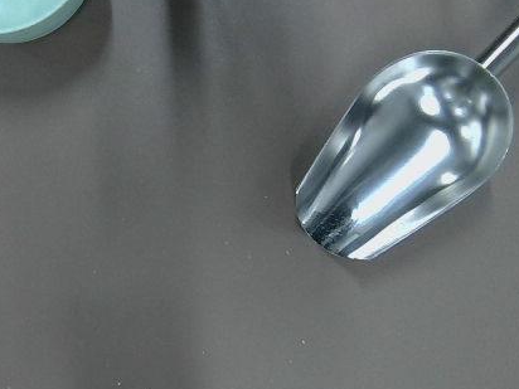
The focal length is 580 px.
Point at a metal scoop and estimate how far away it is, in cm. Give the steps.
Location: (422, 136)
Edge pixels: (412, 54), (492, 174)
Apparent size = √((492 - 412)² + (174 - 54)²) = 144 px
True size ≈ 9.3 cm
Depth = focal length × true size / apparent size = 580 × 9.3 / 144 = 37.5 cm
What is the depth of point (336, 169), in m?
0.39
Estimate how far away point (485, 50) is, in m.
0.38
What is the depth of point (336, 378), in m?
0.40
